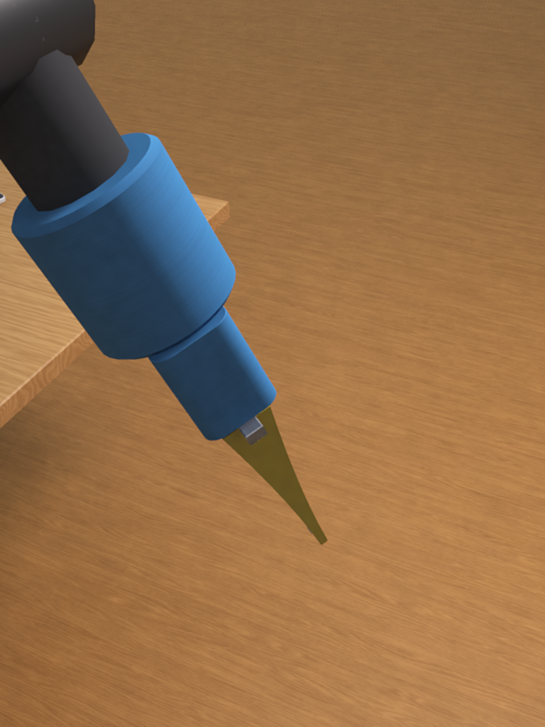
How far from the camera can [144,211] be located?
0.34m

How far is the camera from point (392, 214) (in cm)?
276.5

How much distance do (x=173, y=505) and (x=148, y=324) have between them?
1.48 m

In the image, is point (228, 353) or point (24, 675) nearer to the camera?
point (228, 353)

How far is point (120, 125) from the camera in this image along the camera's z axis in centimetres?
339.8

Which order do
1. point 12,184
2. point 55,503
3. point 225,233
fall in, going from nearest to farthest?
point 12,184
point 55,503
point 225,233

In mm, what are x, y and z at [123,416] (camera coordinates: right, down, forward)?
(-351, 124, 2032)

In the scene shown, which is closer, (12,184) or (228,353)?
(228,353)

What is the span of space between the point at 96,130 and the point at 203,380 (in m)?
0.11

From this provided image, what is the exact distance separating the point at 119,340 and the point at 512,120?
10.637 feet

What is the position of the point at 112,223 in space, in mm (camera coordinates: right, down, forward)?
(-63, -55, 339)

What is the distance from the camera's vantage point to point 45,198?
34.6 centimetres

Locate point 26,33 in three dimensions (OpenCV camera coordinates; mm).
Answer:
(-87, -118, 308)

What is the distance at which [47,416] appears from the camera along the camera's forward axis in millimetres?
2041

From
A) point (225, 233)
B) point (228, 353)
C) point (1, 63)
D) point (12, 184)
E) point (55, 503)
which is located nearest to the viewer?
point (1, 63)

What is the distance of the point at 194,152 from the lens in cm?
317.9

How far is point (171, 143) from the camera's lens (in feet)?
10.66

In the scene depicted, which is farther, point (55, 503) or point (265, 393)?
point (55, 503)

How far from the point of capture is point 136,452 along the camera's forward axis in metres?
1.93

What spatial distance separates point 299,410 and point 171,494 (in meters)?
0.38

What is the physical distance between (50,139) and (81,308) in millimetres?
72

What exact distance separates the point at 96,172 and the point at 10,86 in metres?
0.05

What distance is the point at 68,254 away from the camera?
1.133 ft
